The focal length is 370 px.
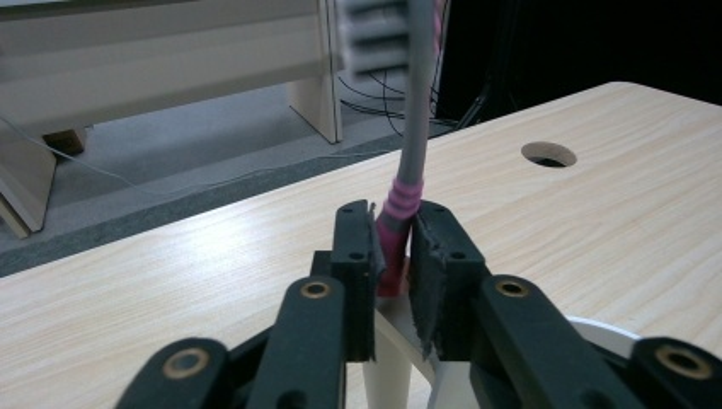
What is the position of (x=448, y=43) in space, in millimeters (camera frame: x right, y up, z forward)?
(303, 557, 1272)

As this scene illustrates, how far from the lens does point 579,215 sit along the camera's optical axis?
281 millimetres

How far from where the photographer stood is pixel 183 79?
1247 millimetres

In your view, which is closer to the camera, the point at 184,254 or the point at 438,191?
the point at 184,254

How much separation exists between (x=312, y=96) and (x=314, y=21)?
37.8cm

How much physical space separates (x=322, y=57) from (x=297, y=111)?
1.852 feet

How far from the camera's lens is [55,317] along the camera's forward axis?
0.224m

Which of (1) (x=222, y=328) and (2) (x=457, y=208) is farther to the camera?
(2) (x=457, y=208)

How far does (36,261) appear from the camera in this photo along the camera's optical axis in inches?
44.89

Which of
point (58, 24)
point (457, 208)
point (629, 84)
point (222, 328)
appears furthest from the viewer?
point (58, 24)

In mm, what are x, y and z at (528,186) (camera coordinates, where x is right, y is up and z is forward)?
(143, 15, 314)

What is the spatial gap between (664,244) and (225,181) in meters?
1.435

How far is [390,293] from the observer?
0.328 ft

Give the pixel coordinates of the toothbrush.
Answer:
(416, 128)

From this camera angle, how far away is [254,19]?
1245 millimetres

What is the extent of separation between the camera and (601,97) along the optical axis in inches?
18.06

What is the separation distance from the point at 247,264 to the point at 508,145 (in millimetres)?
273

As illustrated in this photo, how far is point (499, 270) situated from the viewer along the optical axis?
0.241m
